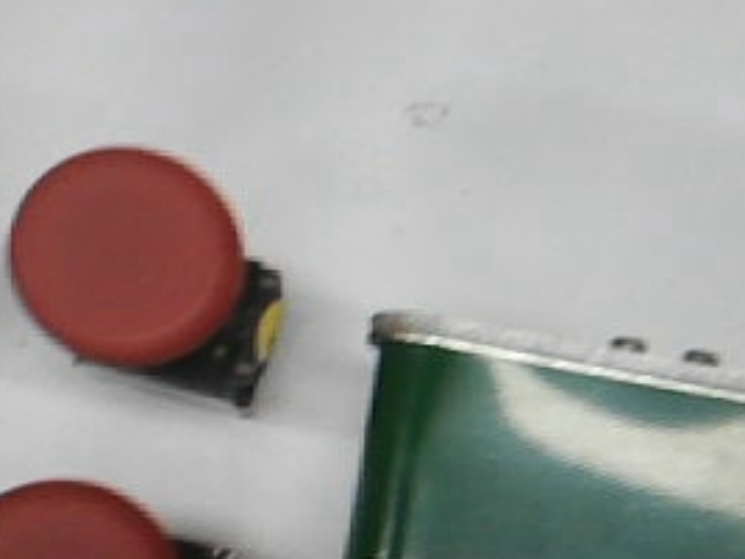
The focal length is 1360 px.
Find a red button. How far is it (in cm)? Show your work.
Pixel: (129, 265)
Edge pixels: (45, 173), (210, 339)
Size in pixels = √((210 − 45)² + (339 − 173)²) = 234 px
Physical size ≈ 3.8 cm
Depth = focal length × physical size / size in pixels = 1360 × 3.8 / 234 = 22.1 cm
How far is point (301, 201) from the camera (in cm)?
30.5
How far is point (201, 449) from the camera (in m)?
0.29
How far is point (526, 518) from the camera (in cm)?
23.5
